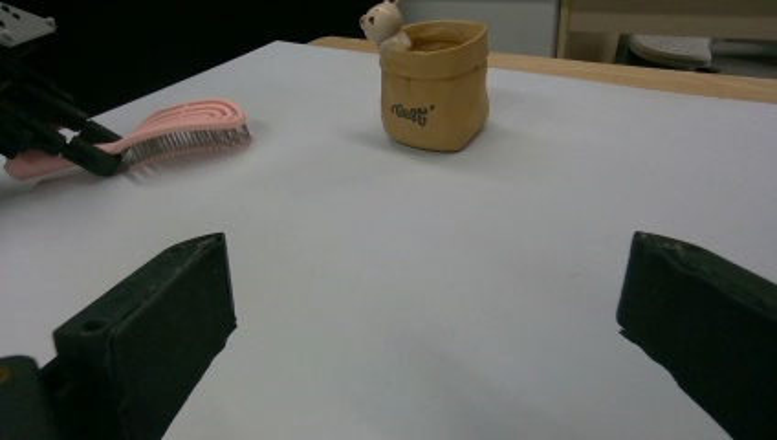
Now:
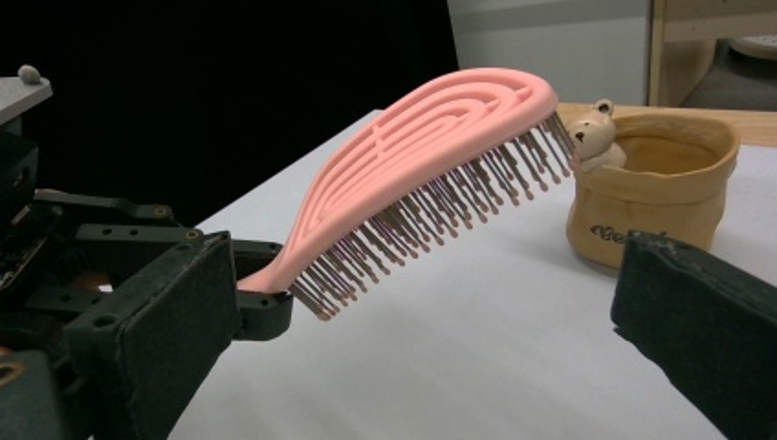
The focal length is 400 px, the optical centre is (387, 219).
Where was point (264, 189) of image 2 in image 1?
[152, 98]
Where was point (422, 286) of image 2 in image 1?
[264, 162]
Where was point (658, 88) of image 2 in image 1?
hidden
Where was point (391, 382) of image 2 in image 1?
[213, 221]
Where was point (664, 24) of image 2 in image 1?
[569, 14]
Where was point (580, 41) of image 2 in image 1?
[500, 20]
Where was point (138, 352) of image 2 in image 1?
on the gripper
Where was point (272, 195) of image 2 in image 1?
[158, 102]
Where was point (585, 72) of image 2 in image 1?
[503, 51]
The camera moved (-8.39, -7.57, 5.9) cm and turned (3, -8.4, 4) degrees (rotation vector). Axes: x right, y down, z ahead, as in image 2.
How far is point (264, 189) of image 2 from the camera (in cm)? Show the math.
Match in image 1: (152, 98)
Lens distortion: small
With the camera's turn undone = (152, 98) rotated by (-3, 8.4, -4) degrees = (221, 141)
Disparity in y = 141 - 189 = -48 px
Pixels from centre = 141 - 219 = -78 px
Depth = (focal length · move down - pixels from centre · move ahead) / disparity = (400 · (-7.57) - (-78) · 5.9) / (-48) = (-3028 - (-460.2)) / (-48) = -2567.8 / (-48) = 53.5 cm
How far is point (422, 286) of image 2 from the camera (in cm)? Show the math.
Match in image 1: (264, 162)
Lens distortion: small
With the camera's turn undone = (264, 162) rotated by (-3, 8.4, -4) degrees = (324, 191)
Disparity in x = 324 - 422 = -98 px
Pixels from centre = 324 - 387 = -63 px
Depth = (focal length · move right - pixels from centre · move ahead) / disparity = (400 · (-8.39) - (-63) · 5.9) / (-98) = (-3356 - (-371.7)) / (-98) = -2984.3 / (-98) = 30.5 cm
